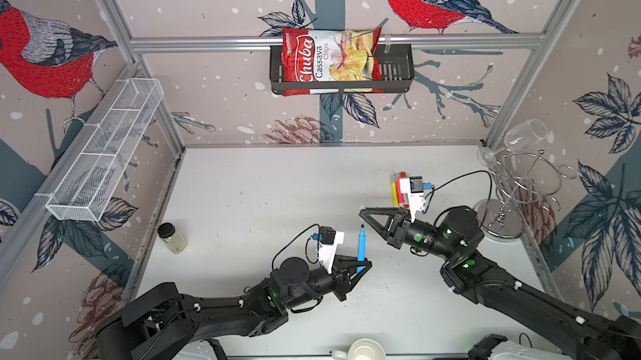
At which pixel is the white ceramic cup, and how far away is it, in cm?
(366, 358), 76.8 cm
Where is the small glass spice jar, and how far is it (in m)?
(175, 241), 0.918 m
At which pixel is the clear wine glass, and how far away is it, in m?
(531, 131), 0.817 m
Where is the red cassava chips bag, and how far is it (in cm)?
(316, 61), 89.9 cm
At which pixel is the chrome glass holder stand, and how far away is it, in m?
(528, 182), 1.032 m
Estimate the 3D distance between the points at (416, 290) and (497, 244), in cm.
30.0
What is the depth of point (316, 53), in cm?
88.7
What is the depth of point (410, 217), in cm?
65.9
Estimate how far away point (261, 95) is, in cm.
111.8
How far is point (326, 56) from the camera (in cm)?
88.7
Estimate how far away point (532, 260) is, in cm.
95.9
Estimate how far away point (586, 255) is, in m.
0.818
